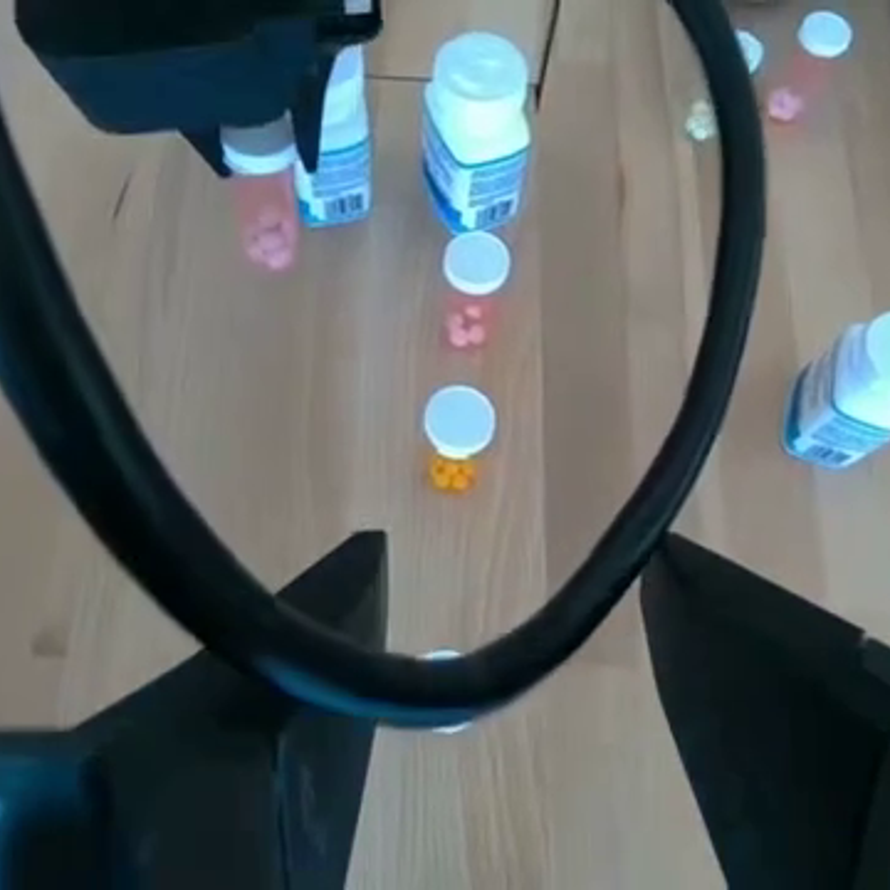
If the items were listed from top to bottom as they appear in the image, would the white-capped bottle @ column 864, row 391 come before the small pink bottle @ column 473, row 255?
no
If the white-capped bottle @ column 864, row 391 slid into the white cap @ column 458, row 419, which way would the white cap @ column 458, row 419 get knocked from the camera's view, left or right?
left
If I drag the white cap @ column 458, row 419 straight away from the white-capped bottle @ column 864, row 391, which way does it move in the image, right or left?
left
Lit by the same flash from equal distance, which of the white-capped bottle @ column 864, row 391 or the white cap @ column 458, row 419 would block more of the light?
the white-capped bottle
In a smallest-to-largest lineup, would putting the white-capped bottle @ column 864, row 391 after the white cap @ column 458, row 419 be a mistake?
no
